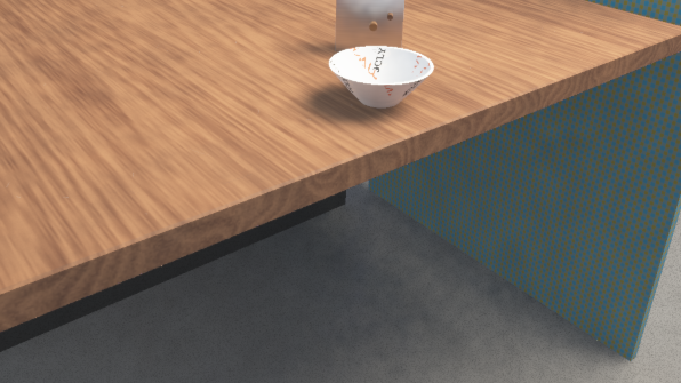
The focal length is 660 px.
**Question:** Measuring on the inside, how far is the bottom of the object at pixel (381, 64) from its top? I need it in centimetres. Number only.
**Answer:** 3.3

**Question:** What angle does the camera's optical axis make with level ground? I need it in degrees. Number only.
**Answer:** 32

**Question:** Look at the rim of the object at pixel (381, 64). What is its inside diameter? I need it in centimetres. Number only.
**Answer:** 9.4

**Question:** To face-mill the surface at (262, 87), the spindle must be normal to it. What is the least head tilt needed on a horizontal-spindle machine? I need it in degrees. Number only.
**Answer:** 90

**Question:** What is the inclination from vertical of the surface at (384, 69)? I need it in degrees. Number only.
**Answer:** 40

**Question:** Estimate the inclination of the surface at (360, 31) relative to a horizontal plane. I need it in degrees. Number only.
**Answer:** 90

